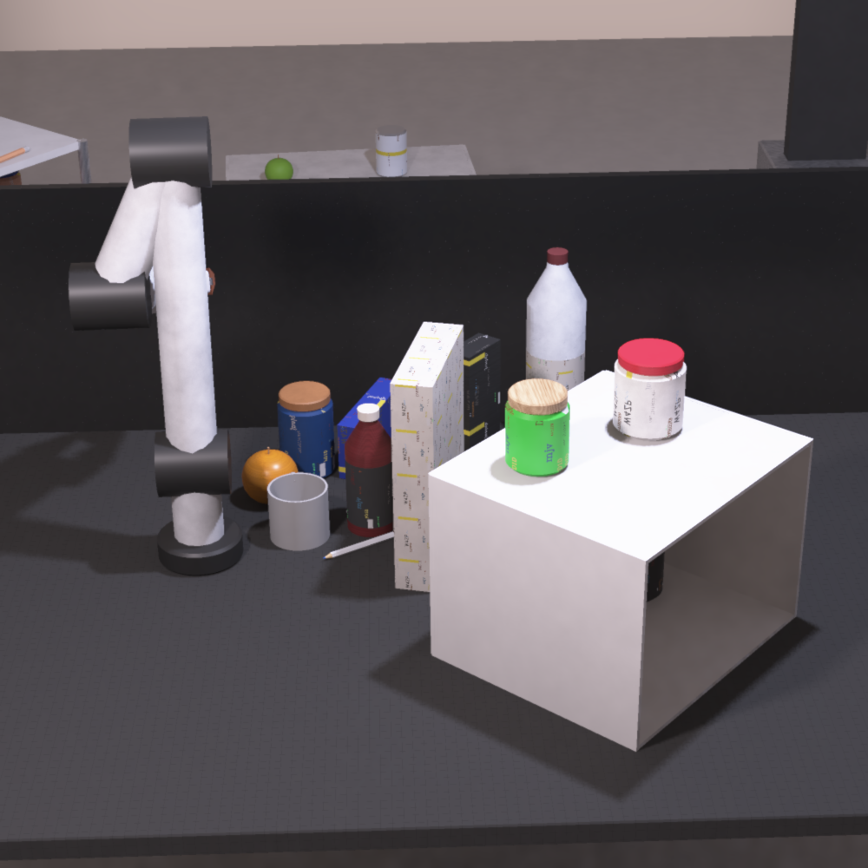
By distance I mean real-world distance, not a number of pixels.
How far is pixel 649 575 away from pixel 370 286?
93.9 cm

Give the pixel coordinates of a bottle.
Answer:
(369, 476)

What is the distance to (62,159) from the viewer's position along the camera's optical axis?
585.3cm

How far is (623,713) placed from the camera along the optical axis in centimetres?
213.3

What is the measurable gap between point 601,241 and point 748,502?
0.85m

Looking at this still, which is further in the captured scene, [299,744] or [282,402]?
[282,402]

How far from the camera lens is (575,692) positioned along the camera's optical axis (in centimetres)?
217.3

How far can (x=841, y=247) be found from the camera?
3117mm

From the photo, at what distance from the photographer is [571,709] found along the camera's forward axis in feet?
7.18

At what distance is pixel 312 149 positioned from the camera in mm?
5907

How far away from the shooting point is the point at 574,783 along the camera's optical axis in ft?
6.87

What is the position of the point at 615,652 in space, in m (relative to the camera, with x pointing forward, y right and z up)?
(2.104, 0.208, -0.250)

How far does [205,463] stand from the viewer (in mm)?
2431

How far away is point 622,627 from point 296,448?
763 mm

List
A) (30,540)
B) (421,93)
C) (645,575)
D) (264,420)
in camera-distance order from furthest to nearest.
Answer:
(421,93)
(264,420)
(30,540)
(645,575)

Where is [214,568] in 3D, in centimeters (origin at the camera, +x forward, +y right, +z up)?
(249.0, -29.7, -18.3)

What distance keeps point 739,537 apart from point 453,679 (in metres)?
0.43

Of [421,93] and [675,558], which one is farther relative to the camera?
[421,93]
